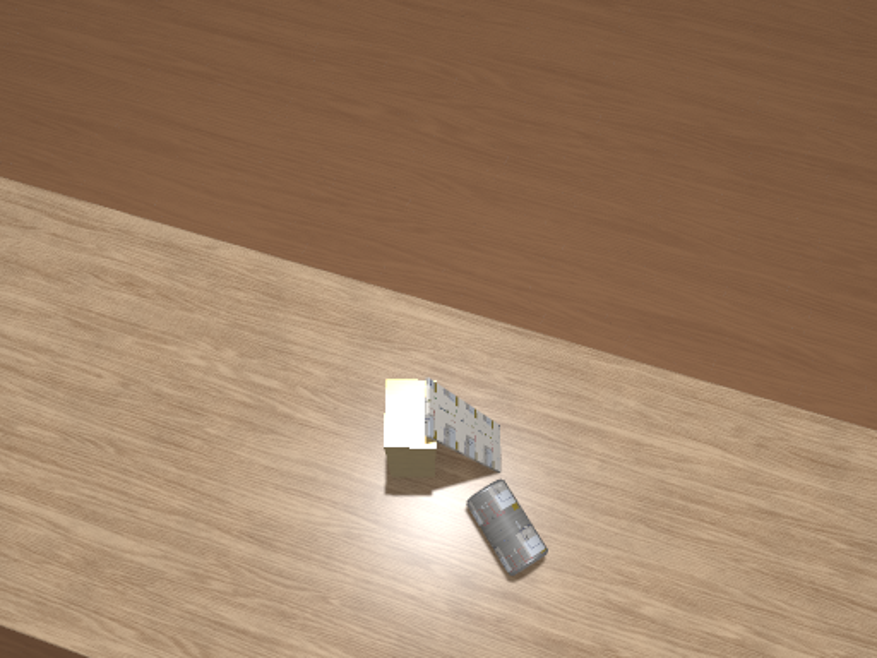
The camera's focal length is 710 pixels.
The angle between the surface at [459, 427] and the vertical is 25 deg.
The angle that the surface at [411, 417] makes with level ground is 0 deg.
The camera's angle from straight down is 22 deg.
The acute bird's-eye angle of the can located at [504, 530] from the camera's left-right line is 59 deg.
